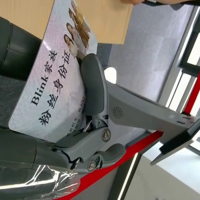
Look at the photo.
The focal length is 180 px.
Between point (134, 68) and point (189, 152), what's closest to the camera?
point (134, 68)
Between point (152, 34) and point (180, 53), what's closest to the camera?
point (152, 34)
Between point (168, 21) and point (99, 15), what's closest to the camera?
point (99, 15)
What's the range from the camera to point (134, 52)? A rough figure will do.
about 222 cm
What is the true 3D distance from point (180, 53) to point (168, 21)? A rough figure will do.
about 96 cm
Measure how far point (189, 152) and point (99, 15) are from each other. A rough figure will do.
about 372 cm
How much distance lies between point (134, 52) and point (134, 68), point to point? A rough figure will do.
about 25 cm
